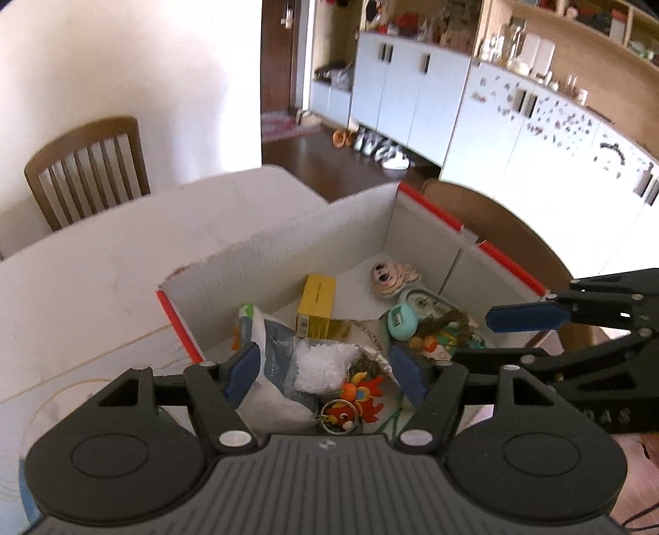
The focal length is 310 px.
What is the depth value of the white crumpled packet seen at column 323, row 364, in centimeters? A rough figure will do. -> 23 cm
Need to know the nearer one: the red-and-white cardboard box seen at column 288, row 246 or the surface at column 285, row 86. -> The red-and-white cardboard box seen at column 288, row 246
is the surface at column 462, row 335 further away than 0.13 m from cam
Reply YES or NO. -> YES
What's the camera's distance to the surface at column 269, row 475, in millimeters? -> 49 mm
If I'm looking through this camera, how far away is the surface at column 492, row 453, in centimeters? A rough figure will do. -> 5 cm
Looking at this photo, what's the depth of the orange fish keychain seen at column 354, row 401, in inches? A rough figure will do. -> 9 in
